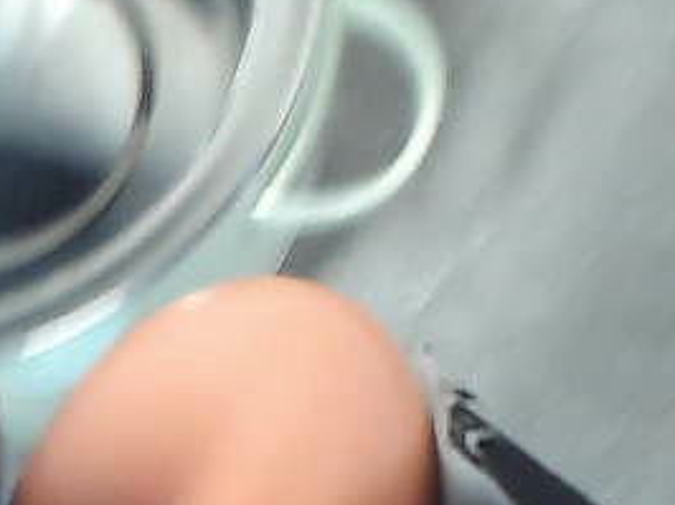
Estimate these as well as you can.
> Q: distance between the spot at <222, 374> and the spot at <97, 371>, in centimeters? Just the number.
1.6
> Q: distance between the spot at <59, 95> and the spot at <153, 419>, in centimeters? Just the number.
31.1
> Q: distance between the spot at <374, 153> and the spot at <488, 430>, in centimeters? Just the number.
30.8
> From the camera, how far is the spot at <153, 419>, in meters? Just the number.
0.112
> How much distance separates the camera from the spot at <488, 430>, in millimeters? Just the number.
129
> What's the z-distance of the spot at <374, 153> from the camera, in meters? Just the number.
0.432
